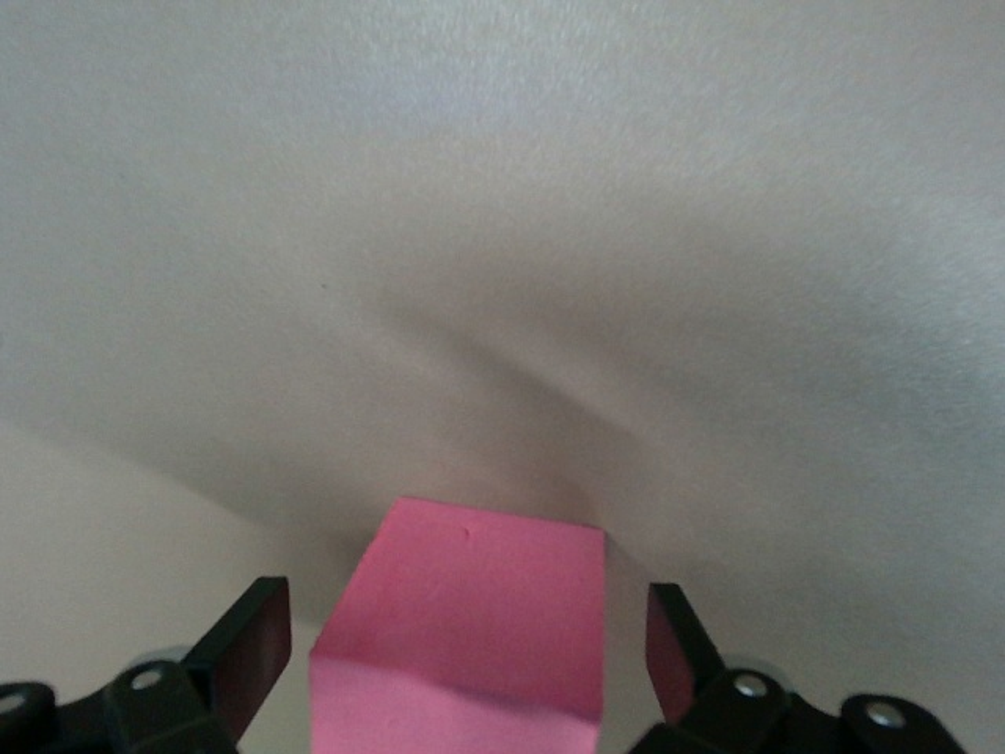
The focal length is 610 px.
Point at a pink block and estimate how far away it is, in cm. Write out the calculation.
Location: (459, 644)
Opposite edges: (325, 625), (602, 625)
Span in pixels = 602 - 325 = 277 px
Physical span ≈ 6.1 cm
Depth = focal length × physical span / span in pixels = 610 × 6.1 / 277 = 13.4 cm
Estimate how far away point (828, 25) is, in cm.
11.9
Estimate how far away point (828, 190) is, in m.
0.130
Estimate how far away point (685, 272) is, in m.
0.140
